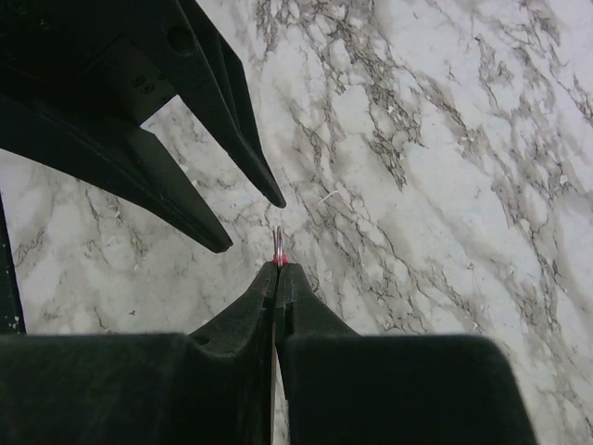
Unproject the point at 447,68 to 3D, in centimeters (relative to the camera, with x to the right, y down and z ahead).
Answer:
(16.9, -17.7, 41.1)

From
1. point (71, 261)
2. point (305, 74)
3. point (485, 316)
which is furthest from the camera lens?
point (305, 74)

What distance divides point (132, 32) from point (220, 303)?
264 mm

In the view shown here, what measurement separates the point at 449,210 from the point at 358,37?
0.219 m

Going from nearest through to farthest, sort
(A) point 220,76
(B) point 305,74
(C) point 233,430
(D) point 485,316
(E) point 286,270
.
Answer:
(C) point 233,430 → (E) point 286,270 → (A) point 220,76 → (D) point 485,316 → (B) point 305,74

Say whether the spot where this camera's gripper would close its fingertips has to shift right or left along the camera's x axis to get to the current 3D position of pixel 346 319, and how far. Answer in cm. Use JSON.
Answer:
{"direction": "right", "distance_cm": 5.2}

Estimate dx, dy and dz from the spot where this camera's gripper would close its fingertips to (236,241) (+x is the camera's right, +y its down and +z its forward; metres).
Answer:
(-0.052, -0.002, 0.203)

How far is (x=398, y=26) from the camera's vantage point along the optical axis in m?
0.417

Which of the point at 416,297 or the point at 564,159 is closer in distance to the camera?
the point at 416,297

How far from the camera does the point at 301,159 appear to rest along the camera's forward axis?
374mm

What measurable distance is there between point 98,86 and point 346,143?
0.272 m

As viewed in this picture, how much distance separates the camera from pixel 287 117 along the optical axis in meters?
0.382

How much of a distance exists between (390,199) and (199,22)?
10.66 inches

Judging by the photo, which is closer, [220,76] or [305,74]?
[220,76]

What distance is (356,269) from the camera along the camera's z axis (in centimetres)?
35.6

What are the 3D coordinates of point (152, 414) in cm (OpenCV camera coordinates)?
(-1.2, 1.6, 3.0)

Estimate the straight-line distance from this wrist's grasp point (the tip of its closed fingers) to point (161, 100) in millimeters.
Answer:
102

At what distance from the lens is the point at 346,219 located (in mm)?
365

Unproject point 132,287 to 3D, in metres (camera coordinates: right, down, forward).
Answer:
(-0.153, 0.059, 0.335)

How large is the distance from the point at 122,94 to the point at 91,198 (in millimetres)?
230

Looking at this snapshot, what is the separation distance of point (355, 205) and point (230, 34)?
231mm

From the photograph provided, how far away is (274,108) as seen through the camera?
0.383 m

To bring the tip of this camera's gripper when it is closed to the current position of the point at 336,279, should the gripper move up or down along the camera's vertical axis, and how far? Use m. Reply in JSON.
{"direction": "down", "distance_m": 0.035}

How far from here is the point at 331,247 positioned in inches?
14.11

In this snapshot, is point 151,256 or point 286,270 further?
point 151,256

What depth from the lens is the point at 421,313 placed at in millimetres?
353

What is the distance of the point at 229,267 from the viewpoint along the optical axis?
34.6cm
